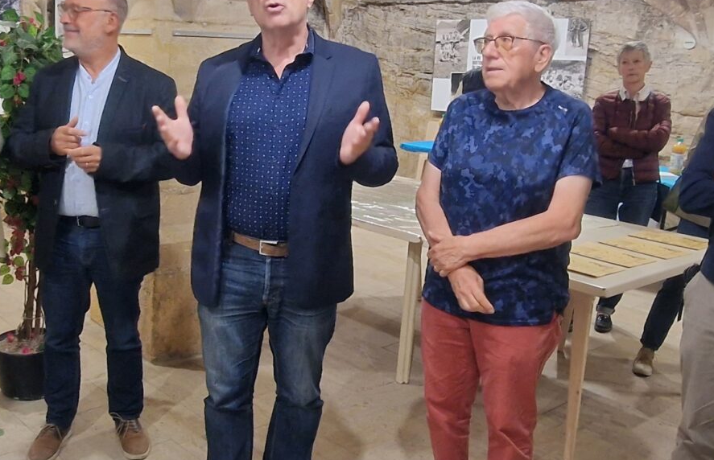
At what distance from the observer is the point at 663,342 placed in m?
4.33

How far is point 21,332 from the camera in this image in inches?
116

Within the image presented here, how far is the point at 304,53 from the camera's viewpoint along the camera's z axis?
193cm

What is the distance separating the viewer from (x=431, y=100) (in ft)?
31.6

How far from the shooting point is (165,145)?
2009mm

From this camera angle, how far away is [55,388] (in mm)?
2507

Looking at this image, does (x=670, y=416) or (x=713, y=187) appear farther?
(x=670, y=416)

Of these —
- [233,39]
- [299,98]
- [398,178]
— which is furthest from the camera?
[398,178]

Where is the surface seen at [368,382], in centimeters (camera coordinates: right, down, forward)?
(3, 74, 355)

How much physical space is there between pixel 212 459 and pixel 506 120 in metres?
1.35

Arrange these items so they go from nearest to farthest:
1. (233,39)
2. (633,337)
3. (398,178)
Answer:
(233,39)
(633,337)
(398,178)

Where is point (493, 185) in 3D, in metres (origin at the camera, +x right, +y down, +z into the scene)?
(0.36, -0.13, 2.04)

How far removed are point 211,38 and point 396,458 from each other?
2.08 m

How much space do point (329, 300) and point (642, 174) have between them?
300 cm

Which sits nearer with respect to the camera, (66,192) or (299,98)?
(299,98)

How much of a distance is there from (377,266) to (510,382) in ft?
11.7

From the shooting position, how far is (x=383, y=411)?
3.27 meters

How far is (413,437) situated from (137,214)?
1520 mm

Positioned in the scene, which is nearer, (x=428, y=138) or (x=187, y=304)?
(x=187, y=304)

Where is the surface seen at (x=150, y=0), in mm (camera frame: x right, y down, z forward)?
(-1037, -1158, 3294)

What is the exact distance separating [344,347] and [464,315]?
190cm

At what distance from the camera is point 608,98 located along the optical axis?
4396 mm

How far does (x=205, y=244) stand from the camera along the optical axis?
6.52 ft
